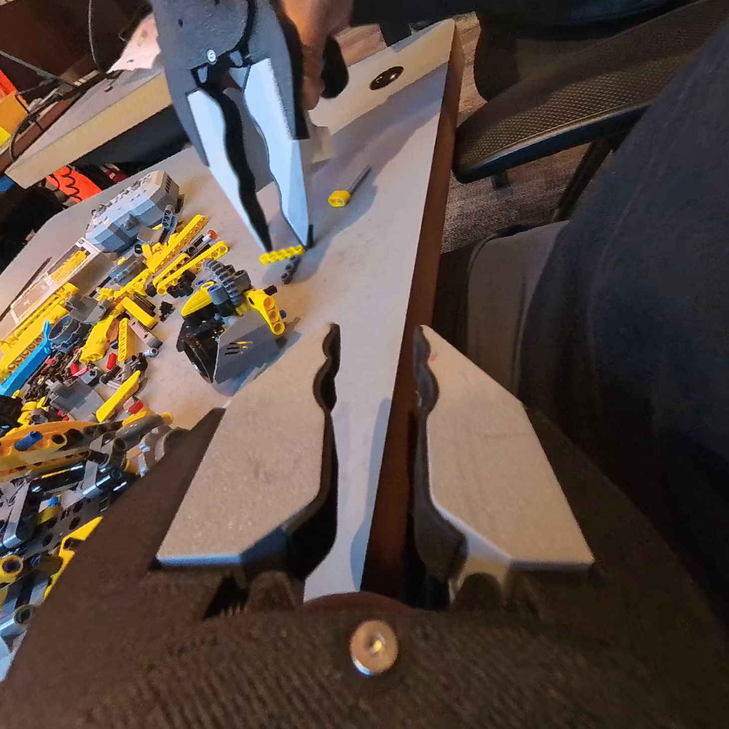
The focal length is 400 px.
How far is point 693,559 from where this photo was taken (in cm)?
10.5

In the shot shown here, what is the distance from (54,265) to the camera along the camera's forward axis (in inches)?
22.00

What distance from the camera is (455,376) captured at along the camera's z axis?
0.104m

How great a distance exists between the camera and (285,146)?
24.0 centimetres

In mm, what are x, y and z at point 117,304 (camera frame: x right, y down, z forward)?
(-218, -54, 364)

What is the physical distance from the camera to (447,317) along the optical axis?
0.290m

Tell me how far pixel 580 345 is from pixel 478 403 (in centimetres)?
9.0

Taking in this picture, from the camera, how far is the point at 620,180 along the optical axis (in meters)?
0.156

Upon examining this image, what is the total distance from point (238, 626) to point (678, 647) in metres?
0.058

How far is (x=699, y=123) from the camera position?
4.87 inches

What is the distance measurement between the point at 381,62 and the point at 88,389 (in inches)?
16.05

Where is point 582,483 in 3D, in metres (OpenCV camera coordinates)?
(0.041, 0.022, 0.074)

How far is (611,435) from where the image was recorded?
137mm

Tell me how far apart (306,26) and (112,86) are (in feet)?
1.958

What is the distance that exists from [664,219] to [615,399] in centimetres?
6.1

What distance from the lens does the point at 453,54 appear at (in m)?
0.355

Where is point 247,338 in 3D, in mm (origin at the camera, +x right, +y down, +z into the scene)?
(-62, -14, 217)
